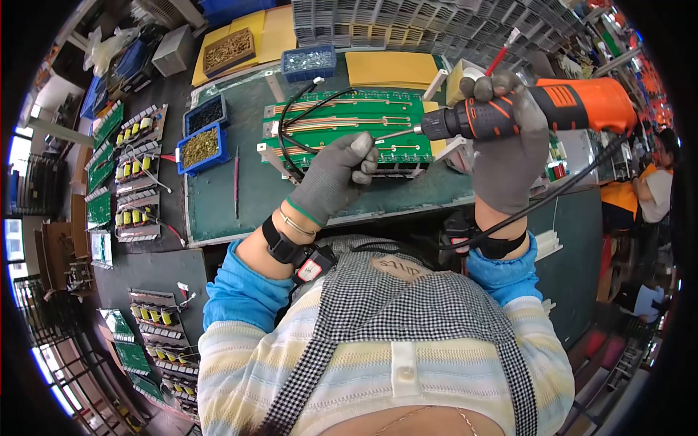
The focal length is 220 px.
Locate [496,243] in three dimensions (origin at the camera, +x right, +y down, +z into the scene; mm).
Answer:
(181, 35, 226)

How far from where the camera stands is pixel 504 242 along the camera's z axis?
220 millimetres

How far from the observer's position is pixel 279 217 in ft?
0.938

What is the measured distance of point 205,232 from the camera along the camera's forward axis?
50.1 centimetres

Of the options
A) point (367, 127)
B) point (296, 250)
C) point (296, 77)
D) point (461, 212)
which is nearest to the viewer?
point (461, 212)

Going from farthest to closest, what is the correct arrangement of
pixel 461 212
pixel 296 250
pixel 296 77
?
pixel 296 77, pixel 296 250, pixel 461 212

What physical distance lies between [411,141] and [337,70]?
0.372m

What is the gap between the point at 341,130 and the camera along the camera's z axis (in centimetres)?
35.5

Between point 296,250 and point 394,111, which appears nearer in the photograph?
point 296,250

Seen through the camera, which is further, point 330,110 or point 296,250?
point 330,110

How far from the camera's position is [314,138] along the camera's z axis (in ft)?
1.174

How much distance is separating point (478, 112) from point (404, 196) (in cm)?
37.1

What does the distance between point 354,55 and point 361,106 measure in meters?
0.296

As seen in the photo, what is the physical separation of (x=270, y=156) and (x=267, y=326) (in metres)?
0.240

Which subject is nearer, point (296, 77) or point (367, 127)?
point (367, 127)

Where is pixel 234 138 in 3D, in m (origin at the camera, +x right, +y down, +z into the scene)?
(-0.298, -0.204, 0.516)

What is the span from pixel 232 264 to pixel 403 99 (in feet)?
1.287

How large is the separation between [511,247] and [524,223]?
35 millimetres

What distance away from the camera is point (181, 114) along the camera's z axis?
525 mm

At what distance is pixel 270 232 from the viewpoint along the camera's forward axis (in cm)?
28.7

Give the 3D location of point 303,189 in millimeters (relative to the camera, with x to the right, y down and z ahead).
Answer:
(-56, -32, 279)

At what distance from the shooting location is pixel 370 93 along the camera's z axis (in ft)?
1.173

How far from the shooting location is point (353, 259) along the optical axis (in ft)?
1.006
